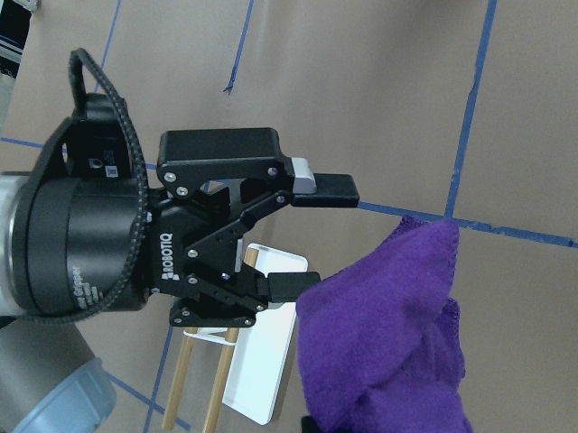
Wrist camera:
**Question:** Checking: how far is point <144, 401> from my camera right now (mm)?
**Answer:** 730 millimetres

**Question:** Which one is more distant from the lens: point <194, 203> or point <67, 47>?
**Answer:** point <67, 47>

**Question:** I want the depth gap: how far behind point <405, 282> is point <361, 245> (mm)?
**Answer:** 395 millimetres

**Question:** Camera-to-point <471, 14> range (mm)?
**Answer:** 532 millimetres

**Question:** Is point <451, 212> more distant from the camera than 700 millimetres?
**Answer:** no

